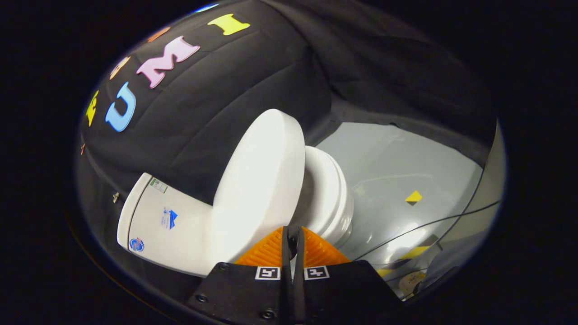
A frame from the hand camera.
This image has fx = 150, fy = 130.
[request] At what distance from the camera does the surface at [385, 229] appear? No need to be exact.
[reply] About 38 cm.
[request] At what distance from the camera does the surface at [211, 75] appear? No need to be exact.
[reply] About 52 cm.
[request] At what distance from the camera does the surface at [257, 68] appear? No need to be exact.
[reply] About 60 cm.
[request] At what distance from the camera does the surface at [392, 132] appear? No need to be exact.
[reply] About 64 cm.
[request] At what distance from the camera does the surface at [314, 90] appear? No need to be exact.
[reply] About 83 cm.
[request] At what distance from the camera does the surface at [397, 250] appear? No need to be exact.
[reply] About 29 cm.
